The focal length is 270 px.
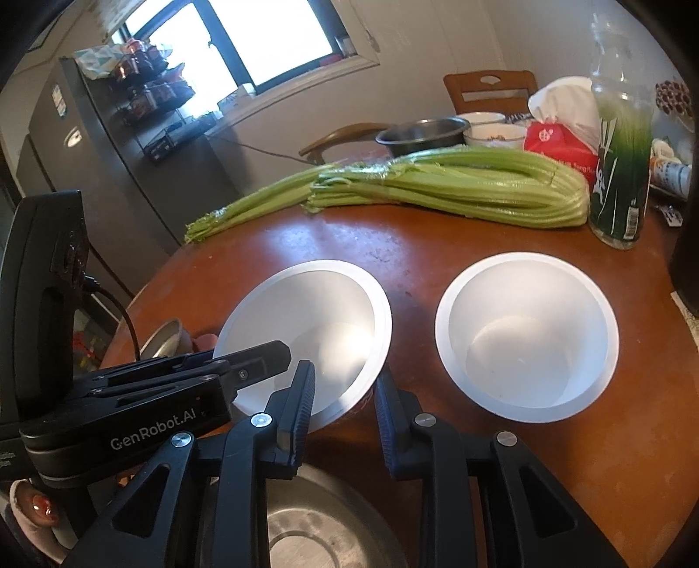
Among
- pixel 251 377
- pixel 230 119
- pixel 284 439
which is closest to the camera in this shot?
pixel 284 439

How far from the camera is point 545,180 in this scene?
0.611 ft

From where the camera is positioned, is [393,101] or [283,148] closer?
[393,101]

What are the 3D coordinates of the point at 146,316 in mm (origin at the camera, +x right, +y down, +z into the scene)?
(-386, 36, 418)

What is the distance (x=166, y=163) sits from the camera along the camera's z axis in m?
0.825

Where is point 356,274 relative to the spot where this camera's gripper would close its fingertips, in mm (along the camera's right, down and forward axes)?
(5, -50, 24)

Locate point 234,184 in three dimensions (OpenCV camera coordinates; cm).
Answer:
(-60.2, -62.1, 129.2)

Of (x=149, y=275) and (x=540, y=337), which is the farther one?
(x=149, y=275)

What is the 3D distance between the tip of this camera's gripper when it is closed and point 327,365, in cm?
3.6

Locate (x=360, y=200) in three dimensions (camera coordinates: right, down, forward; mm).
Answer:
(22, -141, 370)

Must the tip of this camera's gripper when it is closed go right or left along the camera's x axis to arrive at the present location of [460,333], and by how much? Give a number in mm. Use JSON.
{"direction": "right", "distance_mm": 64}

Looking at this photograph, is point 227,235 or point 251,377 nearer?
point 251,377

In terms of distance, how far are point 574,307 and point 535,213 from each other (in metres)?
0.137

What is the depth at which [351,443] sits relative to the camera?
0.521 ft

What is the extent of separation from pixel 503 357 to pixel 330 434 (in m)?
0.126

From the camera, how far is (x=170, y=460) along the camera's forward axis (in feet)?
0.172

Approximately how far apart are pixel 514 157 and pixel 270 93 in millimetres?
1231

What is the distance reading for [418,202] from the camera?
0.298 m

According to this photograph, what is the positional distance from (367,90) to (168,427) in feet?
4.334

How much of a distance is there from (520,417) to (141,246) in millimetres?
1140

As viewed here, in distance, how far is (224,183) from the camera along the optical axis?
120.5 cm

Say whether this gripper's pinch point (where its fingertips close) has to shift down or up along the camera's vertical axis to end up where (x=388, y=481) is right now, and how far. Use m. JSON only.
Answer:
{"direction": "down", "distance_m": 0.073}

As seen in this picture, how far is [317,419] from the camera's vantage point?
0.106 m

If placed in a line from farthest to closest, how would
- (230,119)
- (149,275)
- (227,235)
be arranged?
(230,119)
(149,275)
(227,235)

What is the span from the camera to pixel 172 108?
0.762 m

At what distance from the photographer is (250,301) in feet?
0.546

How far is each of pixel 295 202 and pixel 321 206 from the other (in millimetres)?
80
